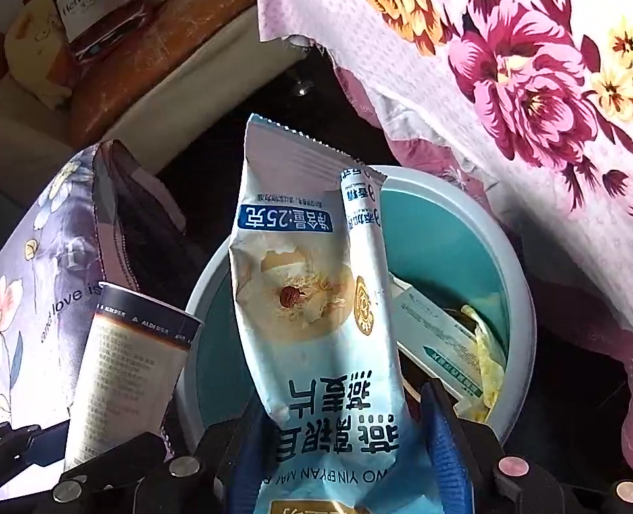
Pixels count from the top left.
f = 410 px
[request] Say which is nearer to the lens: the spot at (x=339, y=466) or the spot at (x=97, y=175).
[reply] the spot at (x=339, y=466)
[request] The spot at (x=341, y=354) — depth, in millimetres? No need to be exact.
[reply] 102 millimeters
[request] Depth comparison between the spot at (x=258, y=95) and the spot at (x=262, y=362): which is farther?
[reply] the spot at (x=258, y=95)
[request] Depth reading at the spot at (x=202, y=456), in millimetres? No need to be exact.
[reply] 80 millimeters
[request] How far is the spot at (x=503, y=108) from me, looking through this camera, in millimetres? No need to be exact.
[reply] 234 millimeters
